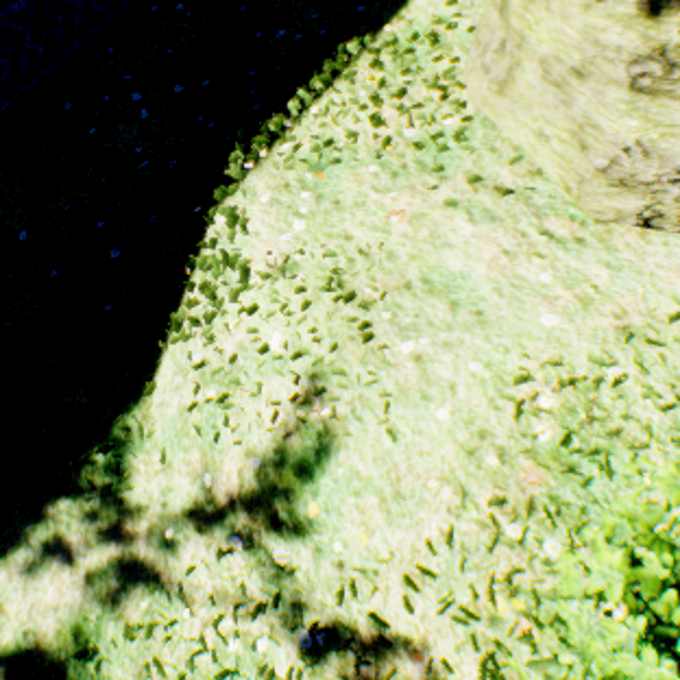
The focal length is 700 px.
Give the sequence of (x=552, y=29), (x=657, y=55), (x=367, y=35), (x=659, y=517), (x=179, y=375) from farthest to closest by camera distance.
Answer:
(x=367, y=35) → (x=179, y=375) → (x=552, y=29) → (x=657, y=55) → (x=659, y=517)

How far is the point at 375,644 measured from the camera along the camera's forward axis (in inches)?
162

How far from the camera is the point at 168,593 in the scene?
14.4 ft

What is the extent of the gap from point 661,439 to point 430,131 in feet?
8.52

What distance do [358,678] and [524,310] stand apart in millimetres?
2175

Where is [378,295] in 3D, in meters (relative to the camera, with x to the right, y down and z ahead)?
(0.22, -0.32, 4.65)

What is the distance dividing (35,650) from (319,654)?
5.63 ft

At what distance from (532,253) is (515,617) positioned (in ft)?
6.81

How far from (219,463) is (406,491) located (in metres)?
1.22

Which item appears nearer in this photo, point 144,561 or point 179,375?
point 144,561

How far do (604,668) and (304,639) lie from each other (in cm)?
206

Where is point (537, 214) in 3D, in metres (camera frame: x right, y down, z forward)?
(1.24, -0.85, 4.76)

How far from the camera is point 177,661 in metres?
4.21

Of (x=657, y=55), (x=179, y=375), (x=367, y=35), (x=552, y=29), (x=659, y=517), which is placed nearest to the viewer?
(x=659, y=517)

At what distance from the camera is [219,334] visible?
478cm

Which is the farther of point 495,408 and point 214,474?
point 214,474

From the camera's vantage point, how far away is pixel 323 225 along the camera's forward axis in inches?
198

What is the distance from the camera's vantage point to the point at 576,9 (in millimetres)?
4073

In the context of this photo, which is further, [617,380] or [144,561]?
[144,561]

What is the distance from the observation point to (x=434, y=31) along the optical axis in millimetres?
5952

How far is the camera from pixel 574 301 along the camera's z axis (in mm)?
4401

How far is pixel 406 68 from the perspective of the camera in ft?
18.6

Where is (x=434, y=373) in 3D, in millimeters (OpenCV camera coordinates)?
(505, 150, 4308)
